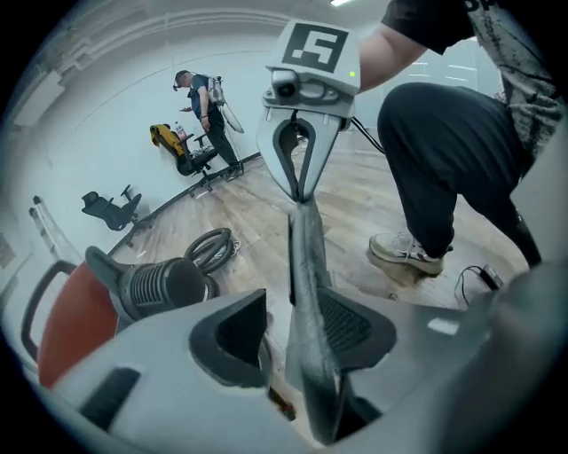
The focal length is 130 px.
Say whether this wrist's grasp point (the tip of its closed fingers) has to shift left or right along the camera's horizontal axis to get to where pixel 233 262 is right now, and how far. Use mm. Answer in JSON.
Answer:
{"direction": "left", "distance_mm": 266}

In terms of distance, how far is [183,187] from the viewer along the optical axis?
2.10m

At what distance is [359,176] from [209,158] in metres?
2.08

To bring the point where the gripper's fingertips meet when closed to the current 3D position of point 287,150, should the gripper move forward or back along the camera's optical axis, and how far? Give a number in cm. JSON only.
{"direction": "forward", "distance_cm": 5.1}

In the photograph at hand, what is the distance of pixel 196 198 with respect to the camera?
5.620ft

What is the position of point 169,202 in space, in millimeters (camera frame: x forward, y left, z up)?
(2023, 2231, 438)

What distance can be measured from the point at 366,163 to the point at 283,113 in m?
1.28

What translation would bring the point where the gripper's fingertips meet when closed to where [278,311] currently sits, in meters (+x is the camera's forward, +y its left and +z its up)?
(0.281, 0.038, -0.226)

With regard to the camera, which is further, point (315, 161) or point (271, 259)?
point (271, 259)

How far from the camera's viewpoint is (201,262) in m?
0.52

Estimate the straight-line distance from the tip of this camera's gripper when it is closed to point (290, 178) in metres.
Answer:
0.11

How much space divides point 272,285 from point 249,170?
1966 millimetres

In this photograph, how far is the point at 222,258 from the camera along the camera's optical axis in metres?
0.57

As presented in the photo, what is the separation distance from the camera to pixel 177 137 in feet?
4.66

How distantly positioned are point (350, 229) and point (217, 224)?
884mm

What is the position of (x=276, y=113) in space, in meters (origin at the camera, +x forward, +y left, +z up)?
(0.128, 0.013, 0.129)

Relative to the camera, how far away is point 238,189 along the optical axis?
1442mm

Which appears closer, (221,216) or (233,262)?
(233,262)

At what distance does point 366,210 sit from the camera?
64.2 centimetres

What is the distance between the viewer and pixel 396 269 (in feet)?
1.23

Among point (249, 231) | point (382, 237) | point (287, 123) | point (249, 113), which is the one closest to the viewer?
point (287, 123)

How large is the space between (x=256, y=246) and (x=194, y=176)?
7.883 feet

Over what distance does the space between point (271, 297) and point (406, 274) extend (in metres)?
0.47

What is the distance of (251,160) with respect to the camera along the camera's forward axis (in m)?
2.61

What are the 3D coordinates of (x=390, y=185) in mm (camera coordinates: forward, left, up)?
(738, -682, 265)

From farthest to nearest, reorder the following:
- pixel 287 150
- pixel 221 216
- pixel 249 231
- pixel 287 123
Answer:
pixel 221 216, pixel 249 231, pixel 287 150, pixel 287 123

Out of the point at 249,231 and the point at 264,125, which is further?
the point at 249,231
